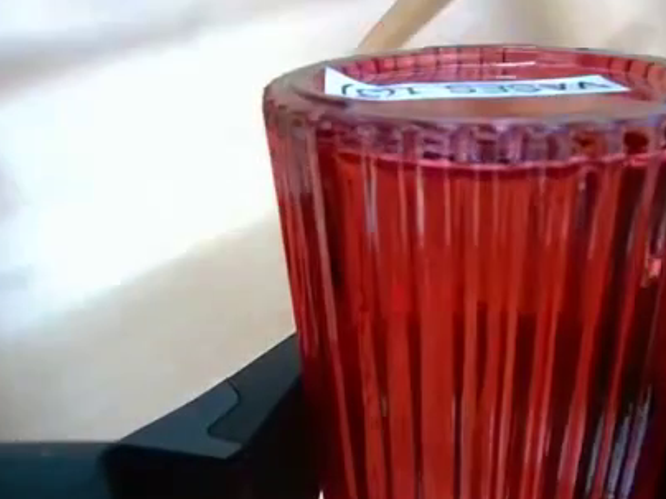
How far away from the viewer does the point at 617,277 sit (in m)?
0.055

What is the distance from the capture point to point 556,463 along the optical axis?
0.063 m

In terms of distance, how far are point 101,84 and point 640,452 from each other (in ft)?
0.862

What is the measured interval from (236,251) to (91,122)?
0.282 ft

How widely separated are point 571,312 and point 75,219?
24.5 centimetres

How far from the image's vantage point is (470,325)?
0.192ft

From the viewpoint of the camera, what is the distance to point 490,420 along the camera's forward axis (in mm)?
62

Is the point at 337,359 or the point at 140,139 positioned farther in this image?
the point at 140,139

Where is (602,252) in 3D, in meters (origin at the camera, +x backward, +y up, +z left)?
(-0.053, 0.000, -0.029)

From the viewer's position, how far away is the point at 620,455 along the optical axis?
0.207 feet

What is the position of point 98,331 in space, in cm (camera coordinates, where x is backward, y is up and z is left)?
(-25.9, -3.7, 10.4)

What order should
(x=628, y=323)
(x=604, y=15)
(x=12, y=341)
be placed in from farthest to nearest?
(x=604, y=15) > (x=12, y=341) > (x=628, y=323)

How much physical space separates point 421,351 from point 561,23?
34.1 cm

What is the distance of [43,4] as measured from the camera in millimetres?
252

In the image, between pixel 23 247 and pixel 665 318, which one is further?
pixel 23 247

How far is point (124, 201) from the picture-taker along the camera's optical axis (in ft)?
0.860

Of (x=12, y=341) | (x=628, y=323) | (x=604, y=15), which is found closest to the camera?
(x=628, y=323)

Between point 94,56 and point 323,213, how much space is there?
0.776ft

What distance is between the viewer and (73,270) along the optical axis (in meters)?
0.256

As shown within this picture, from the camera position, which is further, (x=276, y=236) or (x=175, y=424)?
(x=276, y=236)

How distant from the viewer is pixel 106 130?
260 millimetres

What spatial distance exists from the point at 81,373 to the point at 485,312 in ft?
0.793

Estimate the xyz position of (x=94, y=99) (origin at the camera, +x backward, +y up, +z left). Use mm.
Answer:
(-259, 68, 106)
